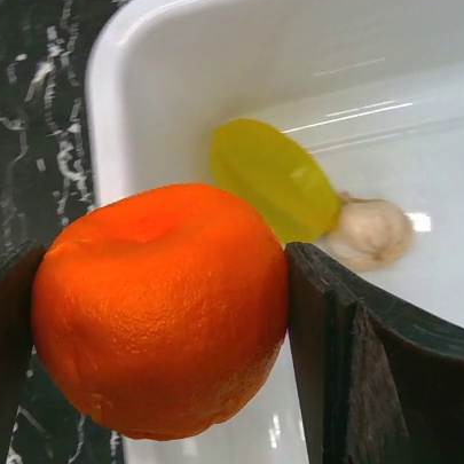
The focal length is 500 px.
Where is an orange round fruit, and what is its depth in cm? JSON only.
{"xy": [160, 298], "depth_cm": 10.9}
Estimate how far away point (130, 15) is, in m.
0.23
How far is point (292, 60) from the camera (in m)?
0.28
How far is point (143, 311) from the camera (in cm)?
10.8
